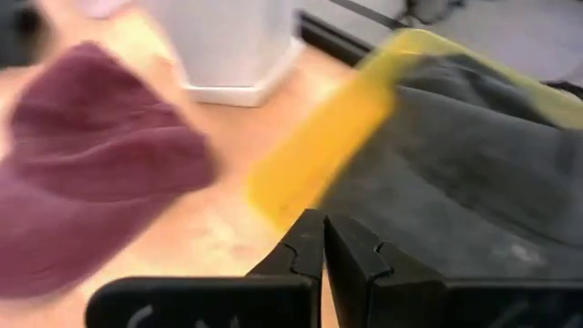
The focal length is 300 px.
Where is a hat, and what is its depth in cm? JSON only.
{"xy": [107, 158], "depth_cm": 20.3}
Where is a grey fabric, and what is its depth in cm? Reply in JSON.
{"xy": [460, 182], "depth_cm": 19.8}
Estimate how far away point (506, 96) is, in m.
0.21
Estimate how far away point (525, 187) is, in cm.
18.7
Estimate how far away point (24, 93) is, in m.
0.22
